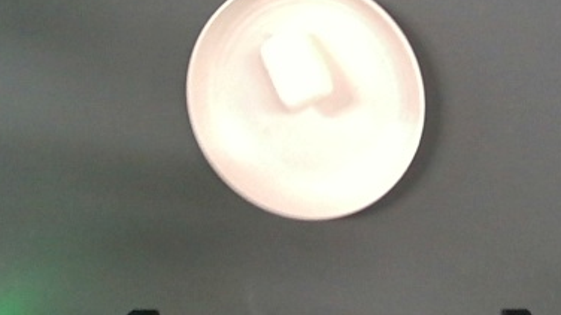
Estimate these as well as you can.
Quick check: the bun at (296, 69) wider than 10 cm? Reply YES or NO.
NO
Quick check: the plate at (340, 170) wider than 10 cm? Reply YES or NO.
YES
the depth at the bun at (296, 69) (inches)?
17.0
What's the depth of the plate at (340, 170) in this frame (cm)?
47.7
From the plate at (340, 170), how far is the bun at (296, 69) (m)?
0.097
